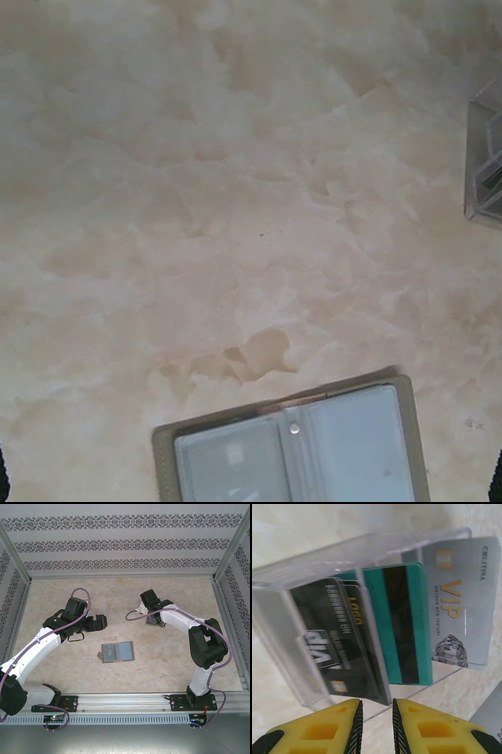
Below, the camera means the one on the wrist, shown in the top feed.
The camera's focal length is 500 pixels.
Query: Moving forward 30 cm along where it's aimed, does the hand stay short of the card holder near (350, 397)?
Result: nope
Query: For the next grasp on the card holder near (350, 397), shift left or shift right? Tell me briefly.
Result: The answer is right.
